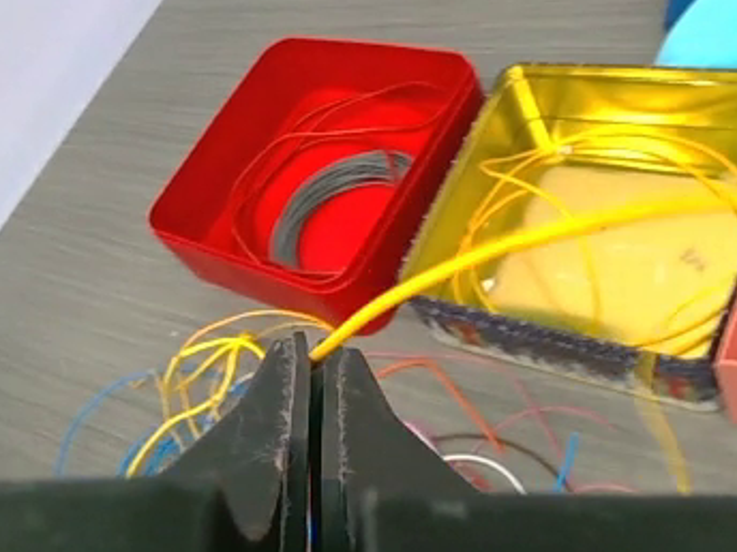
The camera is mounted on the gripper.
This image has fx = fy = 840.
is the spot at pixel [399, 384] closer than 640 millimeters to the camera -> yes
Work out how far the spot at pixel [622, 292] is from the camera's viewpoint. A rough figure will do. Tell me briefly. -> 455 millimeters, roughly.
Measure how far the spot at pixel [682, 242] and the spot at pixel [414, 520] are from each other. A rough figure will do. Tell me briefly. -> Just about 454 millimeters.
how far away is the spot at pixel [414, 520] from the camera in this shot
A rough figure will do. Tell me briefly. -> That's 34 millimeters.
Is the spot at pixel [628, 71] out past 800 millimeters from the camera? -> no
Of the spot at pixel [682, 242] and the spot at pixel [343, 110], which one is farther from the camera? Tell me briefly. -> I think the spot at pixel [343, 110].
